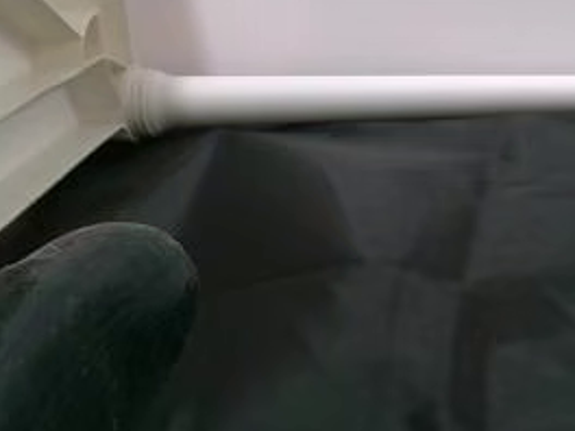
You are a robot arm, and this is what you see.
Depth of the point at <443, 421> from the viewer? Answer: Somewhere near 26.6 centimetres.
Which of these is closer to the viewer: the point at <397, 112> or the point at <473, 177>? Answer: I'd say the point at <473, 177>.
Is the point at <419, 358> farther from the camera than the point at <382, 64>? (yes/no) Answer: no
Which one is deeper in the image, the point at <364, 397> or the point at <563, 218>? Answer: Looks like the point at <563, 218>.
